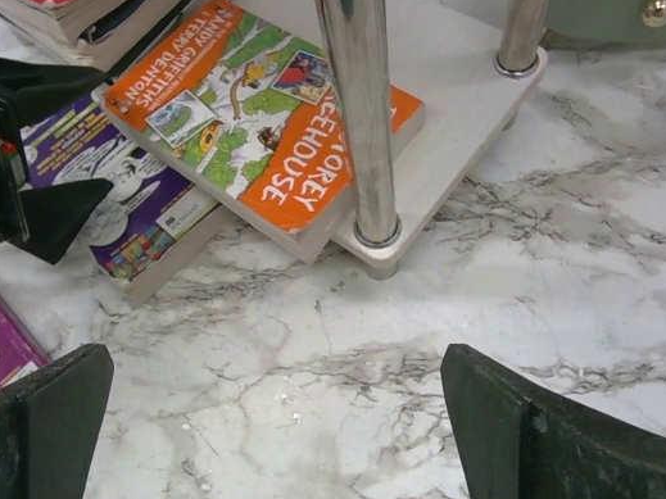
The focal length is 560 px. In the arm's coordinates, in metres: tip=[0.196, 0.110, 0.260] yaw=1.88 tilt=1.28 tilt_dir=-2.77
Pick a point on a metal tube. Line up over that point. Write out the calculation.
Metal tube: at (363, 46)
Where the gripper would land: (361, 455)
Gap right in the picture ≈ 0.030 m
Gap up in the picture ≈ 0.123 m
Picture right, in the arm's axes = (cos(yaw), sin(yaw)) = (cos(1.88), sin(1.88)) = (-0.304, 0.953)
Picture up, in the arm's axes = (-sin(yaw), cos(yaw)) = (-0.953, -0.304)
Move = gap right · picture right + gap up · picture up = 0.030 · (-0.304, 0.953) + 0.123 · (-0.953, -0.304) = (-0.126, -0.009) m
New position = tip + move = (0.196, 0.110) + (-0.126, -0.009) = (0.070, 0.101) m
Length of the move = √((-0.126)² + (-0.009)²) = 0.126 m
Lined up before moving (within 0.02 m)? 0.126 ≥ 0.02, so no
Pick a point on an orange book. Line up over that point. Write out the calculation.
Orange book: at (223, 100)
Where the gripper would land: (361, 455)
Gap right in the picture ≈ -0.074 m
Gap up in the picture ≈ 0.231 m
Picture right, in the arm's axes = (cos(yaw), sin(yaw)) = (cos(1.88), sin(1.88)) = (-0.304, 0.953)
Picture up, in the arm's axes = (-sin(yaw), cos(yaw)) = (-0.953, -0.304)
Move = gap right · picture right + gap up · picture up = -0.074 · (-0.304, 0.953) + 0.231 · (-0.953, -0.304) = (-0.198, -0.141) m
New position = tip + move = (0.196, 0.110) + (-0.198, -0.141) = (-0.002, -0.031) m
Length of the move = √((-0.198)² + (-0.141)²) = 0.243 m
Lined up before moving (within 0.02 m)? 0.243 ≥ 0.02, so no
